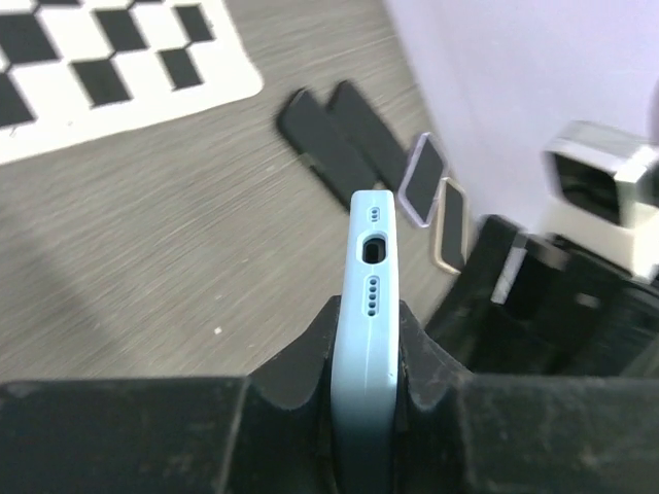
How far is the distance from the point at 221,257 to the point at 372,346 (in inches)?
13.46

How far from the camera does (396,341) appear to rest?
9.0 centimetres

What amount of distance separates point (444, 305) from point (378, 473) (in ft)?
0.544

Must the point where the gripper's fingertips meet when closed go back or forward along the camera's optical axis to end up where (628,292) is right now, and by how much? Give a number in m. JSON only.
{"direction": "forward", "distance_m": 0.039}

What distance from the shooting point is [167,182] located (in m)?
0.389

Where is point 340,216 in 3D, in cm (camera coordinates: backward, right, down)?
(-53.5, 1.4, -3.6)

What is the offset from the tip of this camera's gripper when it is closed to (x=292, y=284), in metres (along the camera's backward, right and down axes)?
(-0.318, -0.048, 0.020)

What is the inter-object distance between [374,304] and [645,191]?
0.546ft

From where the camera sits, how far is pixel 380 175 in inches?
23.24

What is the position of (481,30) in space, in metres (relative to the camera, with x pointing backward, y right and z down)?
(-0.652, 0.231, -0.329)

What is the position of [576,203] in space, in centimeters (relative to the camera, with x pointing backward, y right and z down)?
(-21.8, 12.7, -2.3)

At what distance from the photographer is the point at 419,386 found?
0.239ft

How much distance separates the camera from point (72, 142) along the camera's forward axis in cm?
34.1

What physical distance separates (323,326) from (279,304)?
0.345 meters

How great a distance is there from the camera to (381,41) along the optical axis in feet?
2.174

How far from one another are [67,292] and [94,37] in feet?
0.655

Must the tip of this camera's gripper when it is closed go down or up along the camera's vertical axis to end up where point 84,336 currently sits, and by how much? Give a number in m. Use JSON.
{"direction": "down", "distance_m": 0.044}

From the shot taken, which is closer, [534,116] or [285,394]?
[285,394]

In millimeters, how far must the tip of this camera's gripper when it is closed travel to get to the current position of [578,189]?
135

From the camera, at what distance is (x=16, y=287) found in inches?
12.00

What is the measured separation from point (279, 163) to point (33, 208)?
0.749ft

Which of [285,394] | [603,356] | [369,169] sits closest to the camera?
[285,394]

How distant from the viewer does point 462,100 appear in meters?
0.721

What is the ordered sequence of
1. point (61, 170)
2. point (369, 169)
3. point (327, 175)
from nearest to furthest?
point (61, 170)
point (327, 175)
point (369, 169)

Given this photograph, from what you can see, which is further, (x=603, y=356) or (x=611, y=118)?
(x=611, y=118)

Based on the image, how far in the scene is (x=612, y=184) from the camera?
0.615 ft

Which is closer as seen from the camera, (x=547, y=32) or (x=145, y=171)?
(x=145, y=171)
